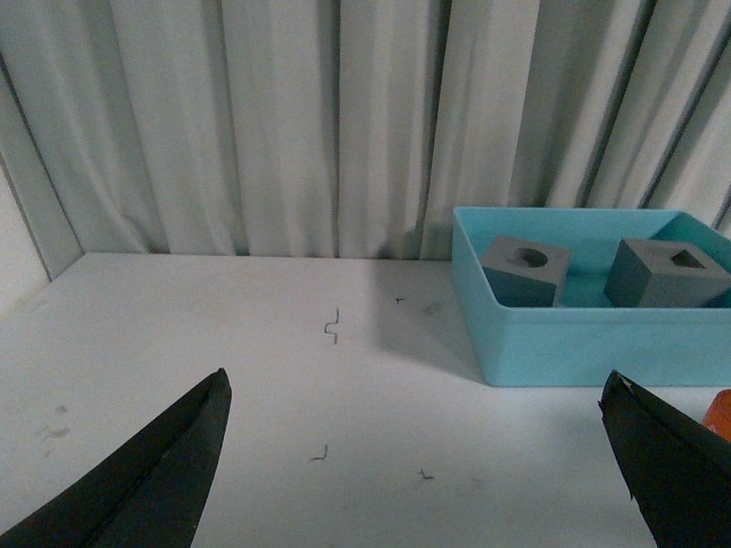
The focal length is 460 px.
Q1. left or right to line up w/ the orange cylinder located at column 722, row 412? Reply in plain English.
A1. The lateral correction needed for the orange cylinder located at column 722, row 412 is to the right.

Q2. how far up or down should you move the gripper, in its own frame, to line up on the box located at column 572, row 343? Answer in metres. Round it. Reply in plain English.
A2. The TCP, moving up or down in the gripper's own frame to center on the box located at column 572, row 343, needs to go 0.19 m down.

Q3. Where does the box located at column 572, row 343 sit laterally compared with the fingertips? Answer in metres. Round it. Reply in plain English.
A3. Measured left/right from the fingertips, the box located at column 572, row 343 sits 0.18 m to the right.

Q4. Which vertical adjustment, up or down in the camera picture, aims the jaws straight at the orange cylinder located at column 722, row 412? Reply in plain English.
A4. In the gripper's camera frame, the direction toward the orange cylinder located at column 722, row 412 is down.

